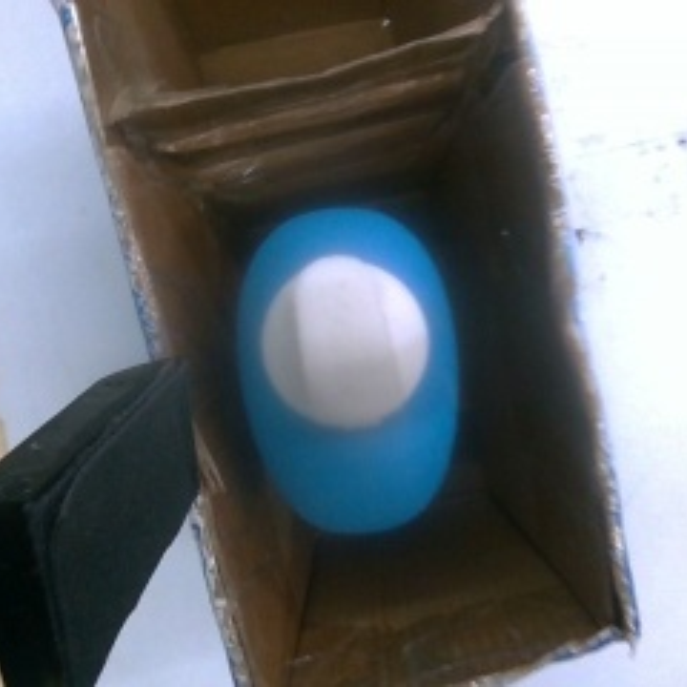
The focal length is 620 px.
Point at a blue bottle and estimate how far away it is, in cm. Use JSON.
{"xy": [353, 362], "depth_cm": 11.9}
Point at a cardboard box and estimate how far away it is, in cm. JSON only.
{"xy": [533, 430], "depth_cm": 19.5}
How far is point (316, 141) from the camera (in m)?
0.206
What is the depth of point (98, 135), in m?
0.144
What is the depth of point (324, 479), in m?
0.143
